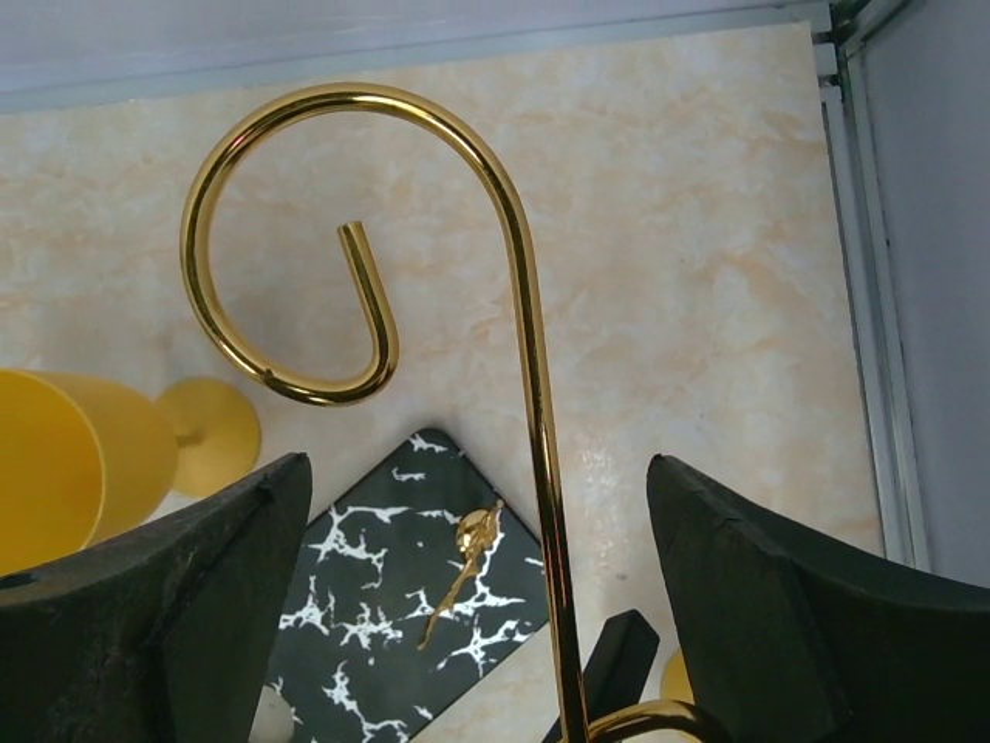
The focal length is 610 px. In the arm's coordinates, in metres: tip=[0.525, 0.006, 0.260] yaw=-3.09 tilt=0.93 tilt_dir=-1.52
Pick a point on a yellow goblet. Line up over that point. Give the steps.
Yellow goblet: pixel (121, 460)
Going straight down, the gripper lands at: (482, 431)
Gap right in the picture ≈ -0.139 m
Gap up in the picture ≈ -0.009 m
Picture right, in the arm's axes = (cos(yaw), sin(yaw)) = (cos(-3.09), sin(-3.09)) = (-0.999, -0.052)
Picture up, in the arm's axes = (-sin(yaw), cos(yaw)) = (0.052, -0.999)
Move = gap right × picture right + gap up × picture up = -0.139 × (-0.999, -0.052) + (-0.009) × (0.052, -0.999) = (0.138, 0.016) m
Target = tip + move = (0.525, 0.006) + (0.138, 0.016) = (0.663, 0.022) m
Length of the move = √(0.138² + 0.016²) = 0.139 m
Lined up already (within 0.02 m)? 0.139 ≥ 0.02, so no
